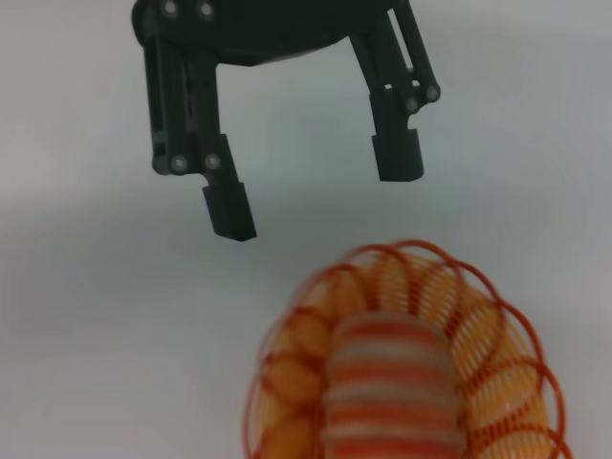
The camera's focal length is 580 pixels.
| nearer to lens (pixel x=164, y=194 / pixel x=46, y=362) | pixel x=46, y=362 |
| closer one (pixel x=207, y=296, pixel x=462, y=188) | pixel x=207, y=296 |
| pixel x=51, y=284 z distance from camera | 11.5 in |
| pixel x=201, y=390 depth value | 10.9 in |
